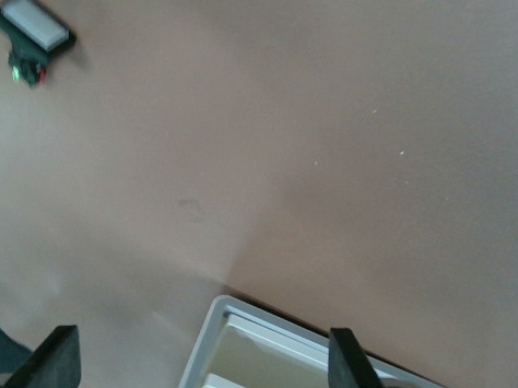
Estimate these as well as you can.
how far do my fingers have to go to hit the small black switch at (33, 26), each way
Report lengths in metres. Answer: left 0.13 metres, up 0.16 metres and forward 0.15 metres
